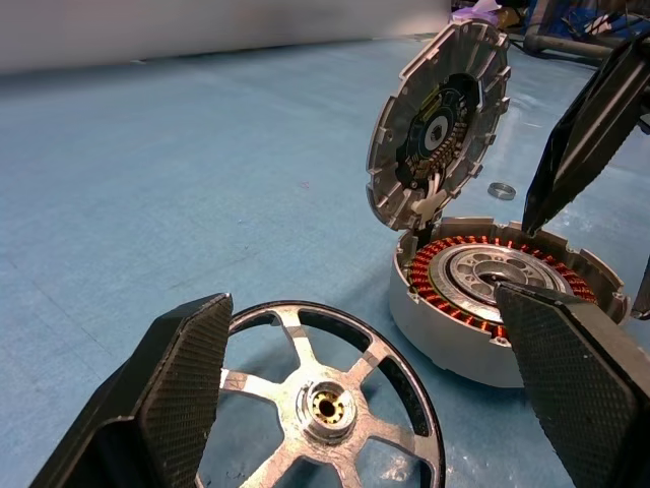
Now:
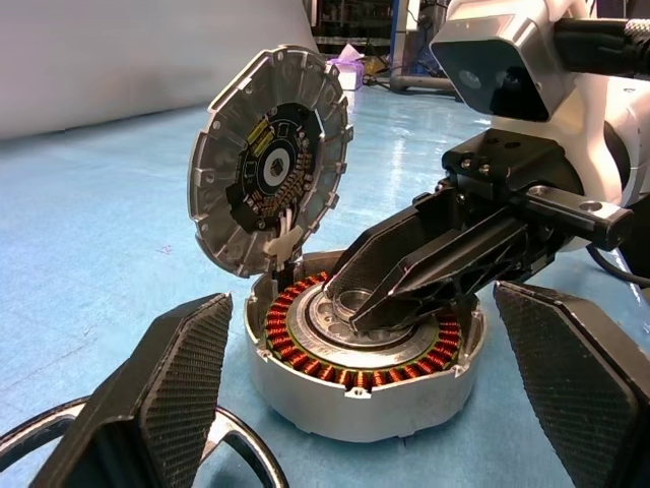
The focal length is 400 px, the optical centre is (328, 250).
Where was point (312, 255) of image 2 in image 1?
[448, 219]
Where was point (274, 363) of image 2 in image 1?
[426, 305]
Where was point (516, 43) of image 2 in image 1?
out of view
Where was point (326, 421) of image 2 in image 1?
[462, 363]
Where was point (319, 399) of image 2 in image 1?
[464, 340]
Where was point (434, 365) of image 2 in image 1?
hidden
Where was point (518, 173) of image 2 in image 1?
out of view
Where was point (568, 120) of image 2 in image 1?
out of view
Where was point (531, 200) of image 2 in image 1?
out of view
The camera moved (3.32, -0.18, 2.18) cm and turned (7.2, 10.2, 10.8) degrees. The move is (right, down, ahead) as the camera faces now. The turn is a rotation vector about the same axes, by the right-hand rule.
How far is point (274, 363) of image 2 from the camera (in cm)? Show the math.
Match in image 1: (426, 305)
Lens distortion: small
Without the rotation = (426, 305) rotated by (-7.2, -10.2, -10.8) degrees = (368, 342)
Disparity in x = 368 - 274 = 94 px
Pixels from centre = 368 - 328 = 40 px
Depth = (focal length * move right - pixels from centre * move ahead) / disparity = (400 * 3.32 - 40 * 2.18) / 94 = (1328 - 87.2) / 94 = 1240.8 / 94 = 13.2 cm
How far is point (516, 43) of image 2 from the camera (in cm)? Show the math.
Match in image 1: out of view, so can't triangulate
Estimated depth ≈ 11.7 cm
